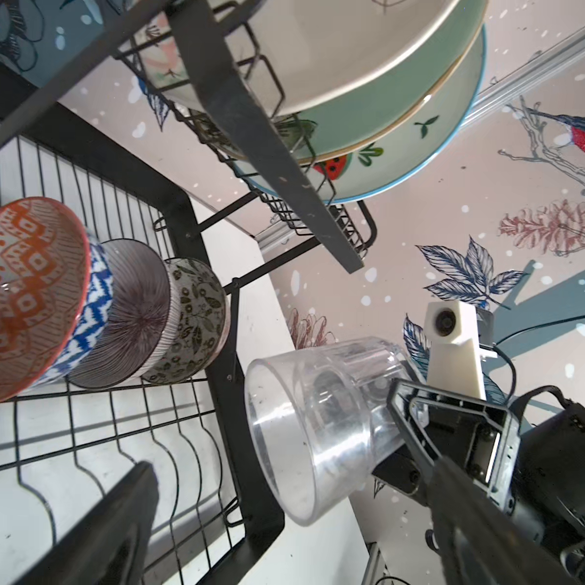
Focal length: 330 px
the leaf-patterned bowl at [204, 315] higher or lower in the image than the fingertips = Higher
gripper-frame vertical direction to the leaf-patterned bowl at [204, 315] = Down
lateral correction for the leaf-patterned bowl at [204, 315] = Left
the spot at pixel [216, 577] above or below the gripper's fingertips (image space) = Below
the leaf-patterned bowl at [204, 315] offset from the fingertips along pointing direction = 25.2 cm
